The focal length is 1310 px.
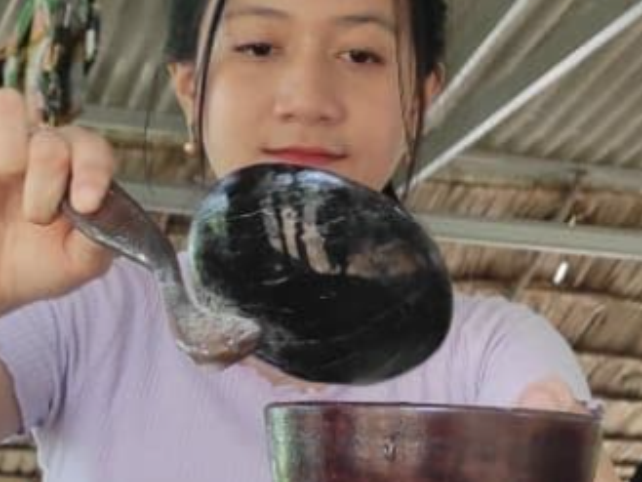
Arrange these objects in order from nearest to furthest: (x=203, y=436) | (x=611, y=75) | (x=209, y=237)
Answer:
(x=209, y=237)
(x=203, y=436)
(x=611, y=75)

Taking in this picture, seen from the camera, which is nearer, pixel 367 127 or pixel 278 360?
pixel 278 360

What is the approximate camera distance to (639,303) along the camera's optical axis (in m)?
5.00

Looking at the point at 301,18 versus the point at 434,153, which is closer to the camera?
the point at 301,18

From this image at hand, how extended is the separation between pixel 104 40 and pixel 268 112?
7.07ft

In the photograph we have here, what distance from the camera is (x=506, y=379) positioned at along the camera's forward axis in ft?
3.44

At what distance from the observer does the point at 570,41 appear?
2.81 m

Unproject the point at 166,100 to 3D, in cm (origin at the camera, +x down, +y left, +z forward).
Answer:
(-37, 41, 347)

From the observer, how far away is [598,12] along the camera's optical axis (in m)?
2.71

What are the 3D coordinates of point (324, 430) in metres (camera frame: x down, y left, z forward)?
(0.09, 0.00, 0.60)

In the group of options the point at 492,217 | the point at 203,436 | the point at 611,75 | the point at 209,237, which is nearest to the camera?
the point at 209,237

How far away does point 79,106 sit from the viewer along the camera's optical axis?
1.06 m

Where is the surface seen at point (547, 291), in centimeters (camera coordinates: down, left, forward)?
(19, -84, 484)

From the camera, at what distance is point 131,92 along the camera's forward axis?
3.39 m

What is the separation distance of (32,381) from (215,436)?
0.51ft

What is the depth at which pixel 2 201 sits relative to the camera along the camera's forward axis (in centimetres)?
73

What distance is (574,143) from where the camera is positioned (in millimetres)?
3759

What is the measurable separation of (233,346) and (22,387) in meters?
0.40

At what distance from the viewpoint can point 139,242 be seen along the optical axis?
70 cm

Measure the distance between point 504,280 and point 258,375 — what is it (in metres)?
3.79

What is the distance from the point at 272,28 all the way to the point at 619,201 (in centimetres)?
340

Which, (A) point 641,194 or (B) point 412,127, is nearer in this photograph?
(B) point 412,127

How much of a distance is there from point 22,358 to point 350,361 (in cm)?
36
